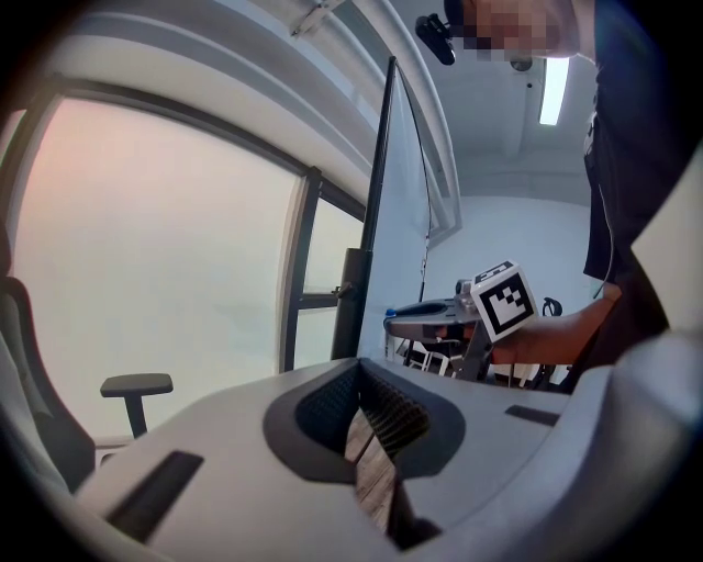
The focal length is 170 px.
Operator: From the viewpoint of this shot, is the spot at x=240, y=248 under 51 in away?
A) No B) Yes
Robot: B) Yes
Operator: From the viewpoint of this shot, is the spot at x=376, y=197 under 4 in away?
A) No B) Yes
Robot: A) No
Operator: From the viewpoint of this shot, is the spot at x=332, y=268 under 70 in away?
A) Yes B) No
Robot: A) Yes
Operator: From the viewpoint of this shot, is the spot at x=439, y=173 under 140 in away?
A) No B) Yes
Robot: B) Yes
